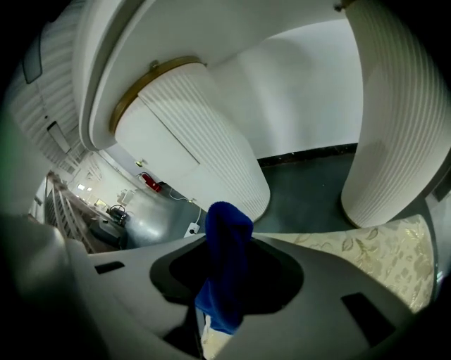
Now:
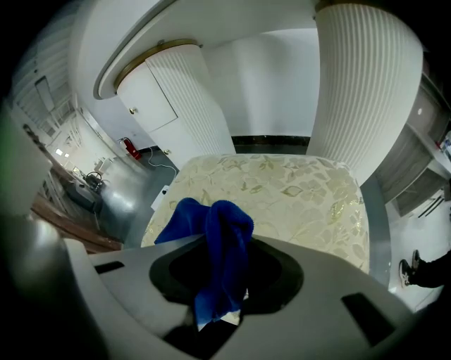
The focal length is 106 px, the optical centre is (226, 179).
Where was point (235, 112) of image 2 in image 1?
[255, 133]
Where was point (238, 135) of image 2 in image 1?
[264, 157]
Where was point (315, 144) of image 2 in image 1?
[367, 166]
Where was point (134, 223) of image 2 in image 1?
hidden
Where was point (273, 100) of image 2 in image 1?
[298, 112]
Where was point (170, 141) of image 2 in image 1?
[193, 190]
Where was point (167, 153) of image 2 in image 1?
[192, 200]
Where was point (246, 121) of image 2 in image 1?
[269, 141]
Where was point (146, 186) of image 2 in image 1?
[171, 218]
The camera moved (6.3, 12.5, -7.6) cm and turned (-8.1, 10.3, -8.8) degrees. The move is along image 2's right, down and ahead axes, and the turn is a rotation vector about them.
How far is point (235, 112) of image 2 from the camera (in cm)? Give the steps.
Same point in image 1: (255, 133)
Lens distortion: too large to triangulate
Depth by eye ≈ 69.3 cm
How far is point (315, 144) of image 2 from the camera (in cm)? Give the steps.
Same point in image 1: (367, 166)
Lens distortion: too large to triangulate
Depth by eye ≈ 31.7 cm
